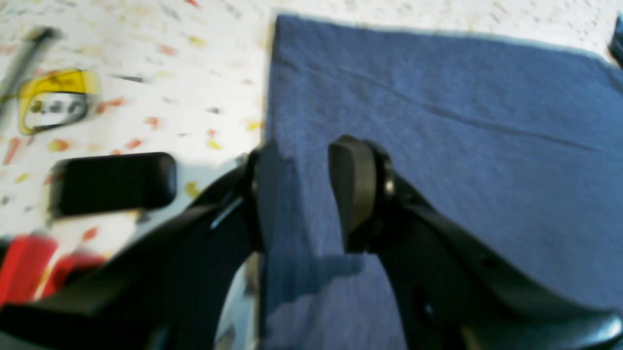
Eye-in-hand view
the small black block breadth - 0.039m
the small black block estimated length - 0.079m
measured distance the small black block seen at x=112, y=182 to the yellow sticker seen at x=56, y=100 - 0.083m
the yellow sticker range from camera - 0.191m
